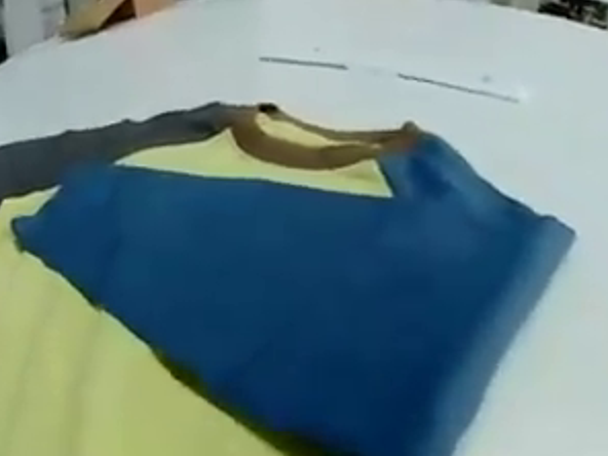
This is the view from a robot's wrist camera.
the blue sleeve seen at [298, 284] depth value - 0.16 m
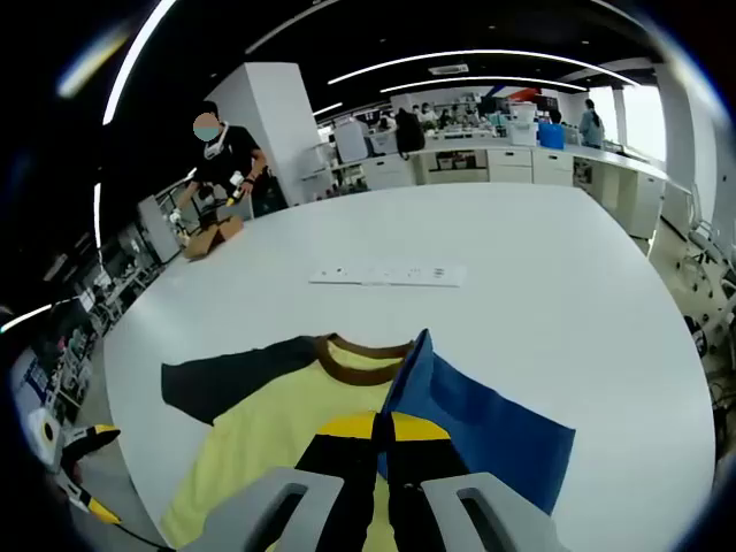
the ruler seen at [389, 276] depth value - 0.43 m
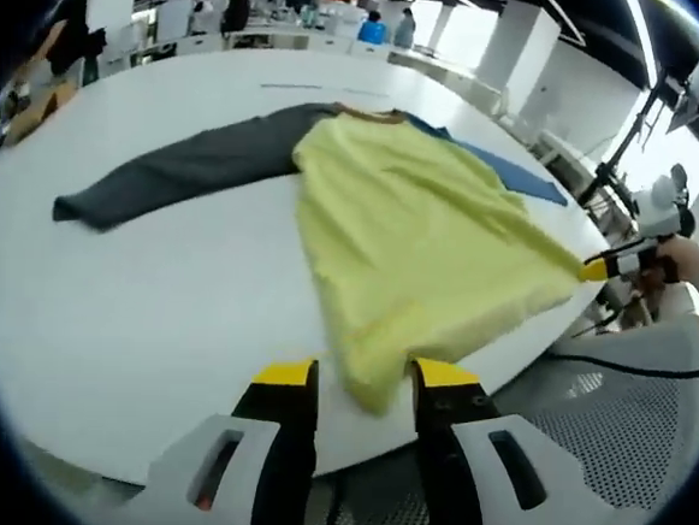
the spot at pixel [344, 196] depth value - 0.23 m
